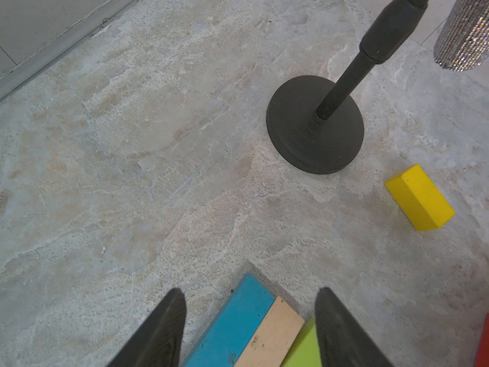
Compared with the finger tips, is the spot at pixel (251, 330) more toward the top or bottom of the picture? bottom
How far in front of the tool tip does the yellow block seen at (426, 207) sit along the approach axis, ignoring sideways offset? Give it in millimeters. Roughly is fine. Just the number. 131
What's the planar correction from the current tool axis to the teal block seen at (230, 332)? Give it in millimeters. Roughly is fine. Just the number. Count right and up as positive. [-16, -110]
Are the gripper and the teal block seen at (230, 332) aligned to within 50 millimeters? no
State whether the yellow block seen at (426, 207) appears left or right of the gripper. right
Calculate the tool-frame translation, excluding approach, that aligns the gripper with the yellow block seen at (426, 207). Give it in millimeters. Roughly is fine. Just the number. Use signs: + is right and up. [169, -65]
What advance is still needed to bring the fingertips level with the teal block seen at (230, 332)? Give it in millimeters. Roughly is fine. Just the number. 50
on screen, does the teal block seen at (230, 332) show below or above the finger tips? below
